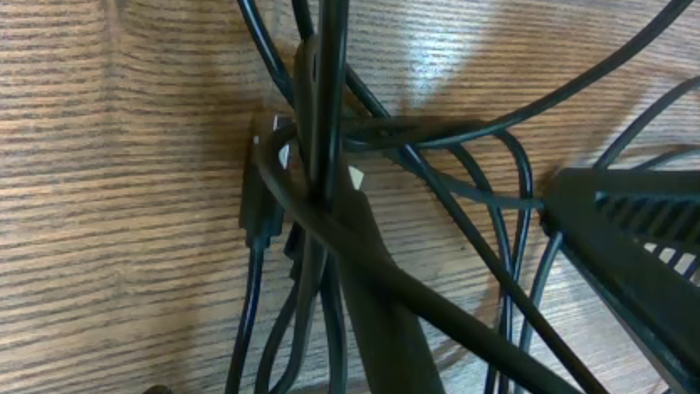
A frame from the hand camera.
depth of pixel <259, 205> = 0.131 meters
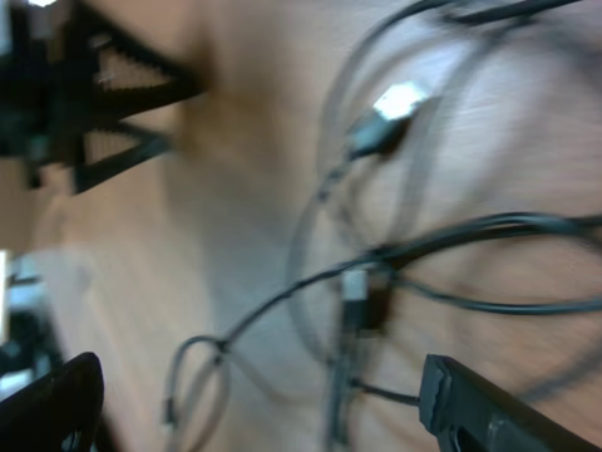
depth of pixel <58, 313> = 0.591 meters
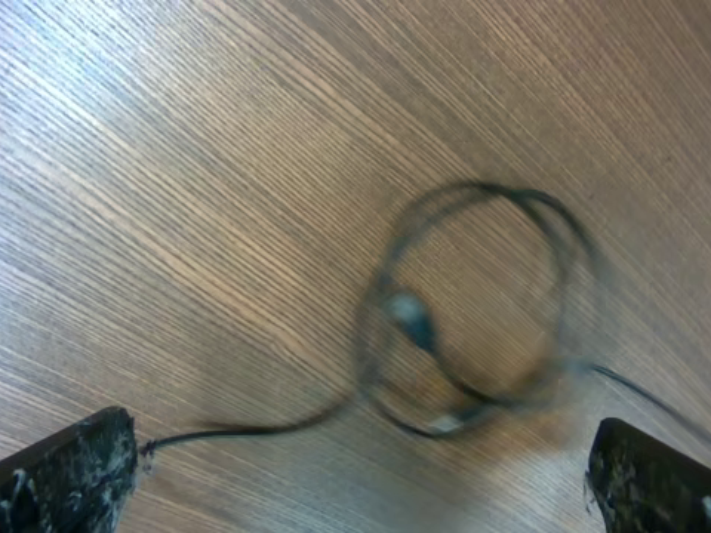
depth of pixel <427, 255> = 0.249 meters
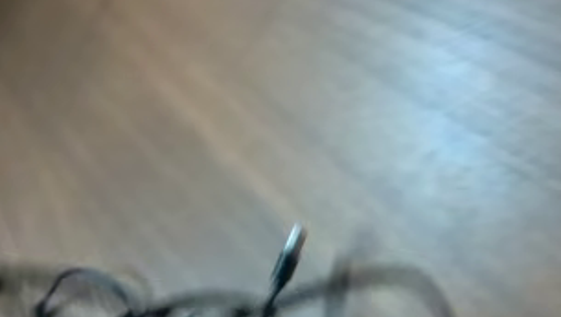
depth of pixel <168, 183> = 0.418 meters
